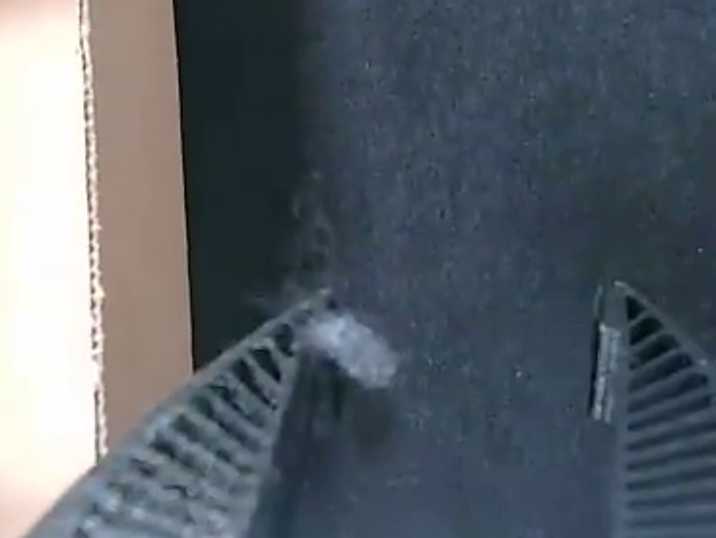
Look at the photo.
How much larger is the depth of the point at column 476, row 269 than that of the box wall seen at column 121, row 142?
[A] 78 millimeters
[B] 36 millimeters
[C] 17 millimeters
[B] 36 millimeters
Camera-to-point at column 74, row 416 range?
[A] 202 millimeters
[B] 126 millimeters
[A] 202 millimeters
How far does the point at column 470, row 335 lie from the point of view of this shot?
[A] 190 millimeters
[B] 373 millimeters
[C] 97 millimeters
[A] 190 millimeters
